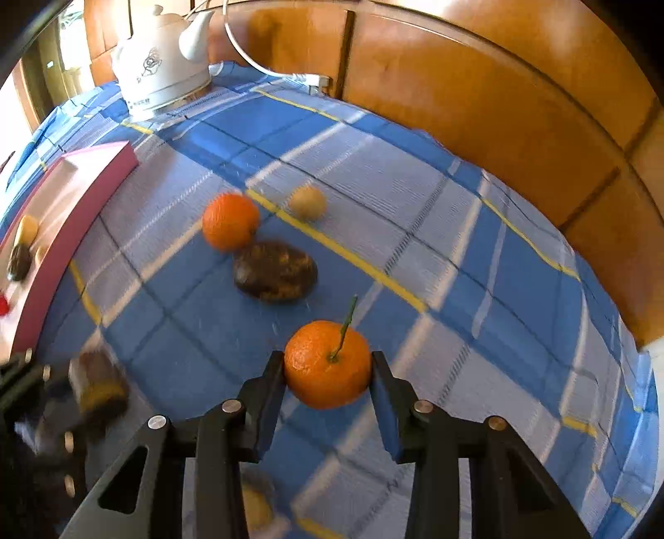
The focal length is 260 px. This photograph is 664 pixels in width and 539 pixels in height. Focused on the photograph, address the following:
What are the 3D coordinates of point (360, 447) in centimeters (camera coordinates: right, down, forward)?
(1.9, 8.9, 12.2)

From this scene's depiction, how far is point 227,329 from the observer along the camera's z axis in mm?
144

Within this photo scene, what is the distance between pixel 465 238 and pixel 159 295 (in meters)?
0.243

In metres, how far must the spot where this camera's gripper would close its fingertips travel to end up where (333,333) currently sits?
0.032

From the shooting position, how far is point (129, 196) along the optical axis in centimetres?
17.4

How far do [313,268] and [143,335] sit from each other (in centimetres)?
12.0

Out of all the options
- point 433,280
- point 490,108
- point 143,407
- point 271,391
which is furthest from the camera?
point 490,108

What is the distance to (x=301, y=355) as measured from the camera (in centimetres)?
9.8

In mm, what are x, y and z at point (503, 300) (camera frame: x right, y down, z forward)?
(146, 9, 174)

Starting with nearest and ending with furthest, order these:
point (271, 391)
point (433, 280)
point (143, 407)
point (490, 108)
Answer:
point (271, 391) < point (143, 407) < point (433, 280) < point (490, 108)

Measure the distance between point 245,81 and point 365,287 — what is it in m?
0.410

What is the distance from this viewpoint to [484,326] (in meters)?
0.162

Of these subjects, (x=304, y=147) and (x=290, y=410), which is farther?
(x=304, y=147)

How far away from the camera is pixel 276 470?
0.112 metres

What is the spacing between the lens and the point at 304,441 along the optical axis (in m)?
0.122

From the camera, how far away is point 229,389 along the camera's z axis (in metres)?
0.129

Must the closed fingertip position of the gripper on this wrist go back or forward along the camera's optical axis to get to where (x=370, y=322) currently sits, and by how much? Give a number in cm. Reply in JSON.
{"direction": "forward", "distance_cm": 2.7}

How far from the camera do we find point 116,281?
0.142 metres

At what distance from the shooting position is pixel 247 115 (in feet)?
0.792

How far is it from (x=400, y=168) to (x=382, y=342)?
0.567 feet

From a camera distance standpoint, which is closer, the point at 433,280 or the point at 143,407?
the point at 143,407

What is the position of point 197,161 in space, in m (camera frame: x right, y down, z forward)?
(-0.125, -0.123, 0.200)

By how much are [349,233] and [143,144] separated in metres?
0.264

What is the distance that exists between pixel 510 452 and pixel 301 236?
171 millimetres

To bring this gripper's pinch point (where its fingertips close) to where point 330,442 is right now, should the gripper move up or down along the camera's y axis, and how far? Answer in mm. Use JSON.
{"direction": "down", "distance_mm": 48}

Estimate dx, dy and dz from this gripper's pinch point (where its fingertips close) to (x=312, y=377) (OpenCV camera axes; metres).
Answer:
(-0.007, -0.003, -0.036)

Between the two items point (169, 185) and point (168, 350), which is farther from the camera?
point (169, 185)
